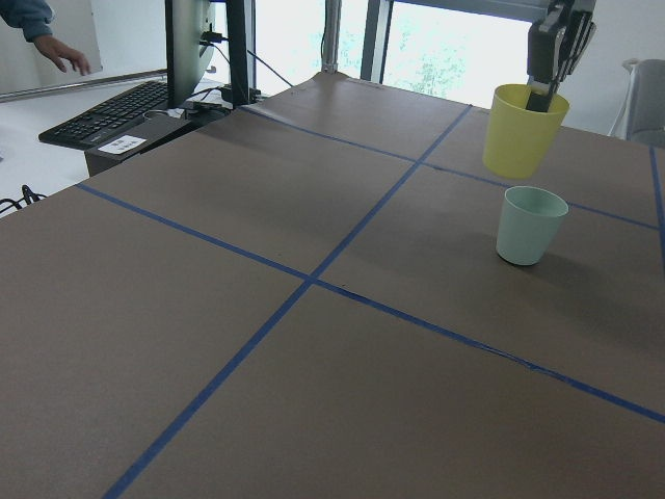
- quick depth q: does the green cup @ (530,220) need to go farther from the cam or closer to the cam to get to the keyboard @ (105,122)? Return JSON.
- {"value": "farther"}
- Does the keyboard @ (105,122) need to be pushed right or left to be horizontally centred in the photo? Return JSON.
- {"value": "right"}
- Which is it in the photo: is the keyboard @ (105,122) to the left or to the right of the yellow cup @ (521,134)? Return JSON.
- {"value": "left"}
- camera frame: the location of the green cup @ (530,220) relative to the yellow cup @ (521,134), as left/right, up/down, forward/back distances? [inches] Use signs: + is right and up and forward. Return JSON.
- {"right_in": 1.3, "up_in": -3.6, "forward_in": 2.2}
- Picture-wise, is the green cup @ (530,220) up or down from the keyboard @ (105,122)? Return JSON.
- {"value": "down"}
